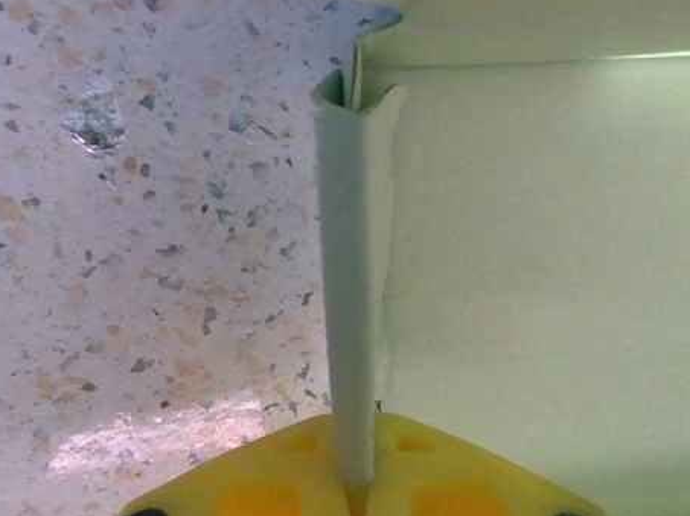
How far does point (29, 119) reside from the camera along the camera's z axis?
0.086 meters

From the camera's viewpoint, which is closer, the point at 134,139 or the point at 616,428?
the point at 134,139

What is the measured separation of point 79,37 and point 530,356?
100 millimetres

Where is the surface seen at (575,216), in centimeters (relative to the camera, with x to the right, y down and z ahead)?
(4.5, -0.8, 11.5)

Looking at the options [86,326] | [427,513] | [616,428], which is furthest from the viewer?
[616,428]

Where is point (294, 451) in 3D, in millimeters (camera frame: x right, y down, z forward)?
(-7, 25, 79)

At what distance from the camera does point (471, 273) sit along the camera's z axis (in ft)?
0.370

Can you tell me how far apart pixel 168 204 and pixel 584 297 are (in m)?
0.083

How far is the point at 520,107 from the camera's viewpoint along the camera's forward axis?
0.347 ft

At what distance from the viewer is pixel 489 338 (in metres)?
0.118

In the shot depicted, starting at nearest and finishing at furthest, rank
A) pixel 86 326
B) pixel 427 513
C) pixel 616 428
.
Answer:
pixel 427 513 → pixel 86 326 → pixel 616 428

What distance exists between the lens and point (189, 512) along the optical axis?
6.4 cm

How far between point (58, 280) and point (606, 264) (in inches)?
4.01

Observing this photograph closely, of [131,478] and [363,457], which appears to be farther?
[131,478]

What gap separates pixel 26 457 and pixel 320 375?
0.169 ft

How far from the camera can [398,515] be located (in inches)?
2.55

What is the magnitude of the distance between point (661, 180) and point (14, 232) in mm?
118

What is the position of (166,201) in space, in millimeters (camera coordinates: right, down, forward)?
(-28, -9, 95)

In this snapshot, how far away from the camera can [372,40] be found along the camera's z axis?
96 mm

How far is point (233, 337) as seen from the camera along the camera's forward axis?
0.105 meters

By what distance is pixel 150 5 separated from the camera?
8.6 cm

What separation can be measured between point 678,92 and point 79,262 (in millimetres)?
114

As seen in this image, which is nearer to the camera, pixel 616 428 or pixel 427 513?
pixel 427 513
